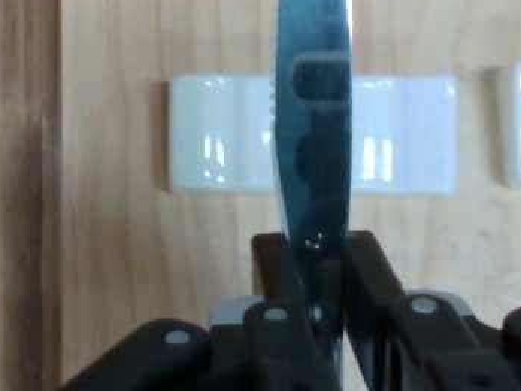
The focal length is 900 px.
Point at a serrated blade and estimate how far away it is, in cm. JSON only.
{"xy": [314, 30], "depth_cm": 17.9}
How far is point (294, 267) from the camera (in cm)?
17.1
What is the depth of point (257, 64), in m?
0.35
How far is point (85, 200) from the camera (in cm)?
34.8
